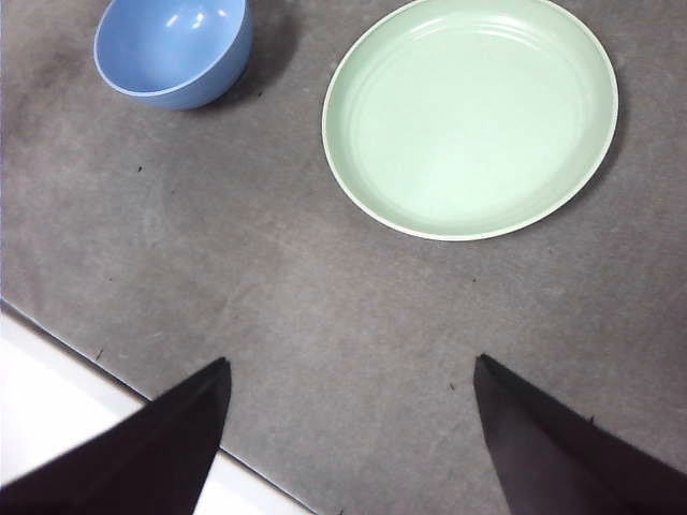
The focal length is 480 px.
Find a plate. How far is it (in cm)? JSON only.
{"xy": [470, 112], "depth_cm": 36.1}
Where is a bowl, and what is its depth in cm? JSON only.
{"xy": [172, 47], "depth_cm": 44.1}
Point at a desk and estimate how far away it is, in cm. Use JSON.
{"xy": [323, 300], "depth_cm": 34.7}
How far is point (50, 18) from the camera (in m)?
0.511
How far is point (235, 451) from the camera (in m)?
0.330
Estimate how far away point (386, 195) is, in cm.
35.6
